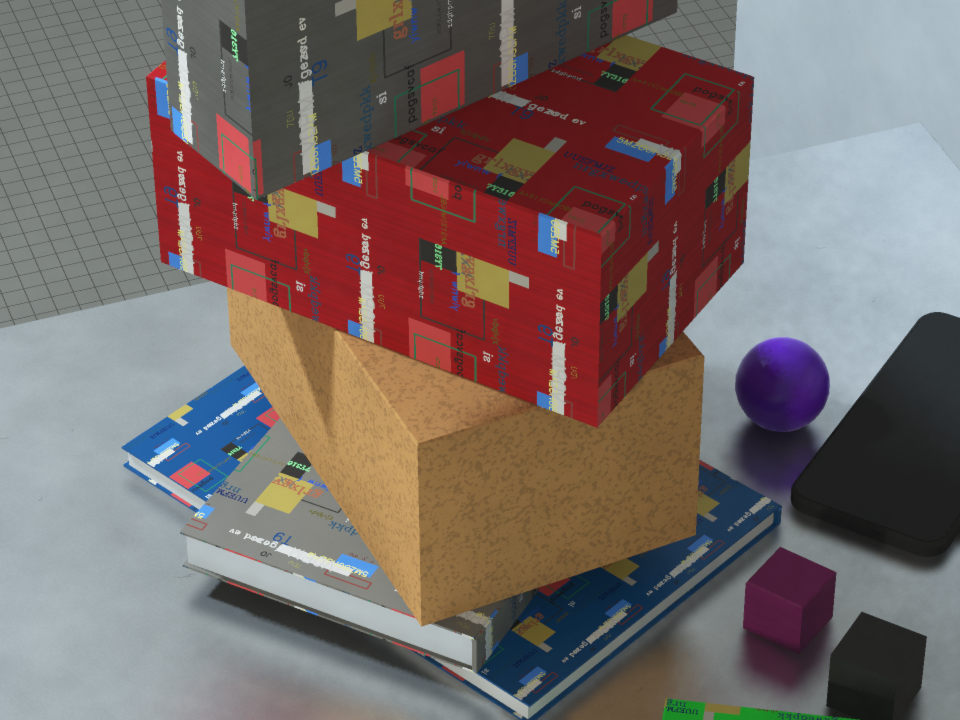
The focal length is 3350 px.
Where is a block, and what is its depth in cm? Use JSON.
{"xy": [789, 600], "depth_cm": 129.4}
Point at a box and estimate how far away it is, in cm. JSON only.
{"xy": [499, 225], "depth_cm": 119.4}
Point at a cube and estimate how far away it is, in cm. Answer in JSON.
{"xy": [876, 669], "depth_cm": 126.2}
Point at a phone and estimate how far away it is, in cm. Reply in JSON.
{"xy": [897, 449], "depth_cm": 139.0}
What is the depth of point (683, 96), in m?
1.236
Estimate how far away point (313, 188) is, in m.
1.235
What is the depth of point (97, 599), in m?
1.334
